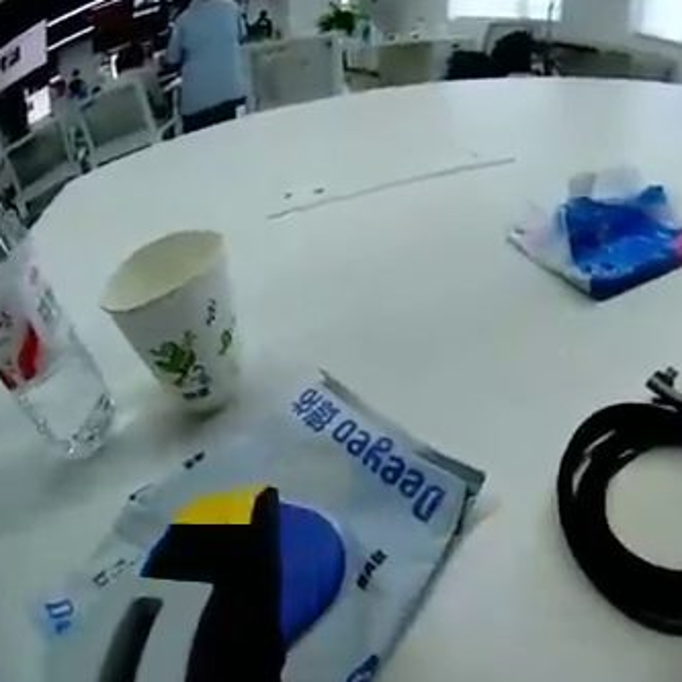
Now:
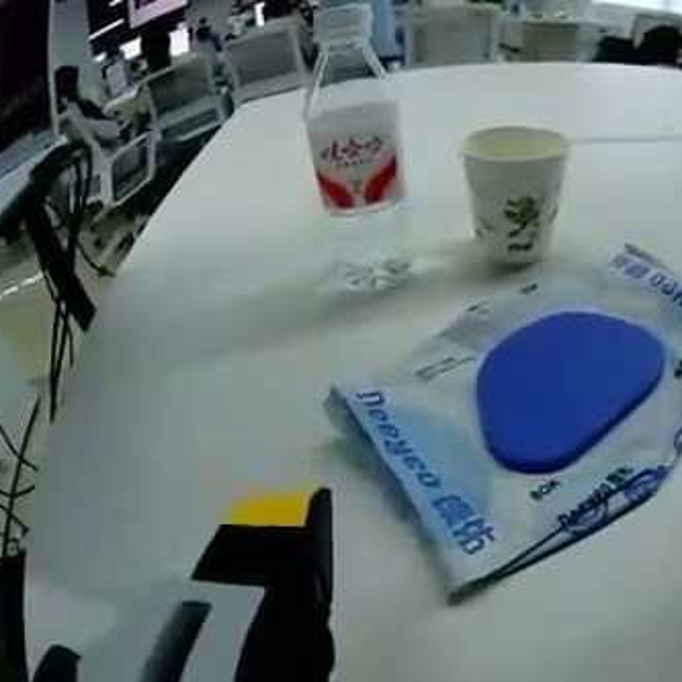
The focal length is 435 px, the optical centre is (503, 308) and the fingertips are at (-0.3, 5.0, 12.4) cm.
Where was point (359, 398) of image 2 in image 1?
[48, 610]
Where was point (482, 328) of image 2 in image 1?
[144, 521]
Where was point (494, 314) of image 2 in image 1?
[154, 501]
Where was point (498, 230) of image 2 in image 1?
[165, 379]
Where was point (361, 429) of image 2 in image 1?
[51, 647]
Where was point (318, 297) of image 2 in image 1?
[47, 465]
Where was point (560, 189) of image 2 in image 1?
[219, 315]
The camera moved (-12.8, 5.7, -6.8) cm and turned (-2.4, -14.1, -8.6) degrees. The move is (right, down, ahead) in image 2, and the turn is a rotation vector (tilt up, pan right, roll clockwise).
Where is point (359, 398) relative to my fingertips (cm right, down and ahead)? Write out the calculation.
In image 1: (48, 610)
Lens distortion: too large to triangulate
Depth ~ 18.4 cm
Right of the camera ~ -6.5 cm
Down from the camera ~ 4.0 cm
Offset = (right, down, depth) - fingertips = (-6.5, 4.0, 18.4) - (-0.3, 5.0, 12.4) = (-6.2, -1.0, 6.0) cm
Is that point where the fingertips would close? no
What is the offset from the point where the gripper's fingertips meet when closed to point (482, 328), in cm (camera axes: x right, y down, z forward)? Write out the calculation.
In image 1: (144, 521)
Lens distortion: too large to triangulate
Depth ~ 23.6 cm
Right of the camera = (x - centre x) * depth / focal length = (482 - 503) * 23.6 / 435 = -1.1 cm
Down from the camera = (y - centre y) * depth / focal length = (328 - 308) * 23.6 / 435 = 1.1 cm
Offset = (right, down, depth) - fingertips = (-1.1, 1.1, 23.6) - (-0.3, 5.0, 12.4) = (-0.8, -3.9, 11.2) cm
Is that point where the fingertips would close? no
